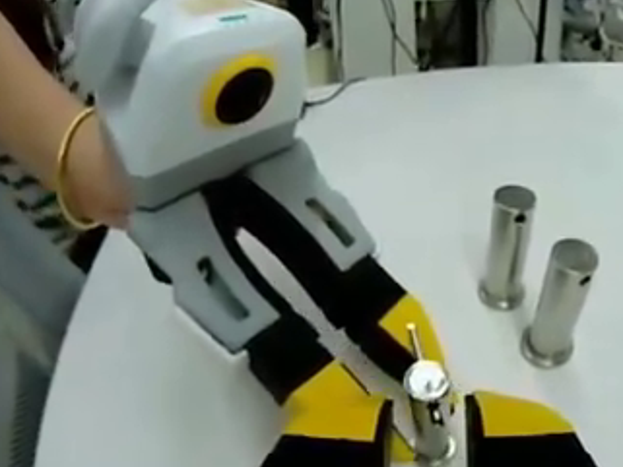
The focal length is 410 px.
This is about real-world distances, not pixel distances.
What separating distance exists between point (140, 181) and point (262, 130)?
5.0 cm

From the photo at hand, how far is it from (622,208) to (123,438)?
1.128ft

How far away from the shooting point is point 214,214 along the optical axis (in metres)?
0.157

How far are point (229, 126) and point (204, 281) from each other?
53mm

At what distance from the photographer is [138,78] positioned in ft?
0.373

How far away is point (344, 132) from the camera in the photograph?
0.380m

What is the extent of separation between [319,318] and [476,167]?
17.6cm

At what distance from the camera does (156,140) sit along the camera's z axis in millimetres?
122

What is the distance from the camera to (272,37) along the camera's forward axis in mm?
120

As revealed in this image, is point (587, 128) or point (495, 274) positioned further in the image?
point (587, 128)

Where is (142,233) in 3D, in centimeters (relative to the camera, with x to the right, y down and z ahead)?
(-6.2, 0.1, 14.2)

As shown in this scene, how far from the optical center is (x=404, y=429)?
16.0 cm

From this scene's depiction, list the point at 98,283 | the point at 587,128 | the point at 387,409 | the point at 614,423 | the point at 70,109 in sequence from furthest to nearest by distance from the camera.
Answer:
1. the point at 587,128
2. the point at 98,283
3. the point at 70,109
4. the point at 614,423
5. the point at 387,409

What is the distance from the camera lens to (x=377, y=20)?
169.3cm

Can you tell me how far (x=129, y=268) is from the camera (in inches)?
11.32

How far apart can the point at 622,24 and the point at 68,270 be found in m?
2.405

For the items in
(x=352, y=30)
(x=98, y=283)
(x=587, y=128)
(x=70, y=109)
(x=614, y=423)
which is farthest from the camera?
(x=352, y=30)

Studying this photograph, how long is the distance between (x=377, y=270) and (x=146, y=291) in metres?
0.175

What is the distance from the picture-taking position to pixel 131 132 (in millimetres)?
121

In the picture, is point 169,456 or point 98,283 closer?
point 169,456

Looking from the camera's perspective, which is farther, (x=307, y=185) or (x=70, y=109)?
(x=70, y=109)

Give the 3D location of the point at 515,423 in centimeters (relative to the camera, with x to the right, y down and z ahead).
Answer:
(4.3, 4.4, 7.7)

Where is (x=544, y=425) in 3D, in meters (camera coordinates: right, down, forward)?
(0.048, 0.043, 0.072)
